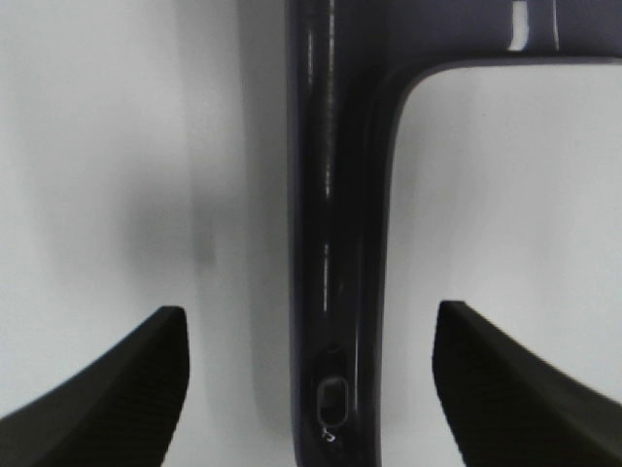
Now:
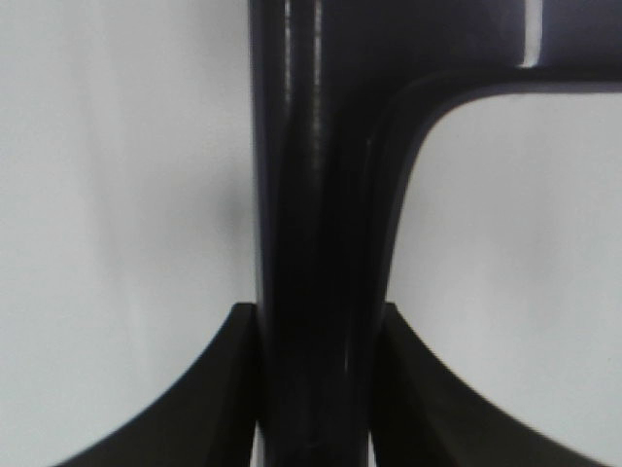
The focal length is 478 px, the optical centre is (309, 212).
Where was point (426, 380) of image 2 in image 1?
on the gripper
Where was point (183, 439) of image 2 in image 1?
on the gripper
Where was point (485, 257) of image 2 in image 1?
[501, 246]
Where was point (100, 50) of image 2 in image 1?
[53, 25]
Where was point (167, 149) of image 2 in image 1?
[141, 140]
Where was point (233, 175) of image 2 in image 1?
[219, 168]
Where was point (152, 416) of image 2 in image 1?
on the gripper
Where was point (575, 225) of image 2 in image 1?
[598, 206]
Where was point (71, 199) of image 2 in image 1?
[32, 203]
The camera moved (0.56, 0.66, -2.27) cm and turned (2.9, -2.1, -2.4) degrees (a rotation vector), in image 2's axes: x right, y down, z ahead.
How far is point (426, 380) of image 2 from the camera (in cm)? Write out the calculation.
Match in image 1: it moves with the camera, so can't triangulate
Depth ≈ 8.2 cm
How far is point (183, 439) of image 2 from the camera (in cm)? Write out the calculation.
Match in image 1: it moves with the camera, so can't triangulate
Depth ≈ 6.6 cm
